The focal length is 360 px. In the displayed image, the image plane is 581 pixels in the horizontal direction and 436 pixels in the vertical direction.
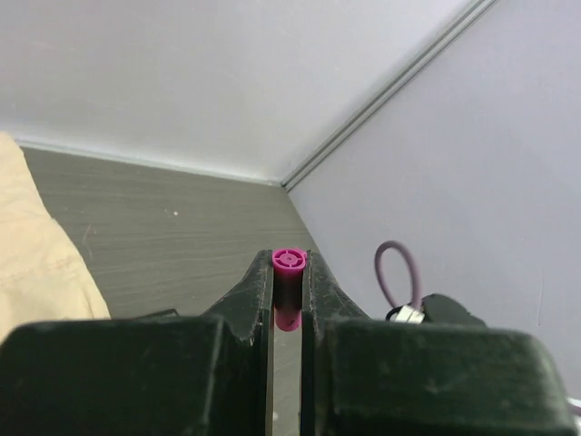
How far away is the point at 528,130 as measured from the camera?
69.3 cm

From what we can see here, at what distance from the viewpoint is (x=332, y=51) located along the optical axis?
67.5cm

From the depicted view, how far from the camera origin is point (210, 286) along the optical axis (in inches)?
22.93

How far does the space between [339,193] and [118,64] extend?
588 mm

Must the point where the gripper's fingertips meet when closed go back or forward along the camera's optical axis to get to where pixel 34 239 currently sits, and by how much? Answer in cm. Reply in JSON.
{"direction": "forward", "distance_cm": 23.2}

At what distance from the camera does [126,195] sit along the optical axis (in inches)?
22.64

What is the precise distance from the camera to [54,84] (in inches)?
18.70

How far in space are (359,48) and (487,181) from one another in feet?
1.239

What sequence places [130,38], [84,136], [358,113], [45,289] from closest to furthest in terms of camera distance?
[45,289]
[130,38]
[84,136]
[358,113]

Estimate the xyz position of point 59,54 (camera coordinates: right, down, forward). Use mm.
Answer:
(-293, -210, 445)

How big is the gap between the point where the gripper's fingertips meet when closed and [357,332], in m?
0.110

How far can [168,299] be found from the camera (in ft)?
1.679

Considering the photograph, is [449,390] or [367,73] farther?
[367,73]

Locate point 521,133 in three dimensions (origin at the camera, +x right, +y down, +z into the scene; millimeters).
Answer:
(460, -172, 700)

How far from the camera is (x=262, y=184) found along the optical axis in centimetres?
91.0

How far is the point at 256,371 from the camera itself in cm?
7.5

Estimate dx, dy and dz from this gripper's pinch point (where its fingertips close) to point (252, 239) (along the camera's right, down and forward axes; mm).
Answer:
(-76, 24, 593)

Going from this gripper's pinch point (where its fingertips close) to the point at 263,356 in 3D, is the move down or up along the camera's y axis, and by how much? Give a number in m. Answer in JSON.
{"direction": "down", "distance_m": 0.019}

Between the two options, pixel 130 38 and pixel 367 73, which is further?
pixel 367 73

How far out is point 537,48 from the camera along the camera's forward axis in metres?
0.687

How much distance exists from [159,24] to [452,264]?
27.82 inches

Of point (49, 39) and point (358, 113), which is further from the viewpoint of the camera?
point (358, 113)

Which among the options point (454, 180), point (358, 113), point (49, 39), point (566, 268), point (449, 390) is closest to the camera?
point (449, 390)

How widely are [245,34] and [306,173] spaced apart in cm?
46.8

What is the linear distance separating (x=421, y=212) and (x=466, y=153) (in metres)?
0.156

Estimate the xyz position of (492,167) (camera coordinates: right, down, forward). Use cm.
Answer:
(41.8, -10.7, 72.9)

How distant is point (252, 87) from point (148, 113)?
19.3 centimetres
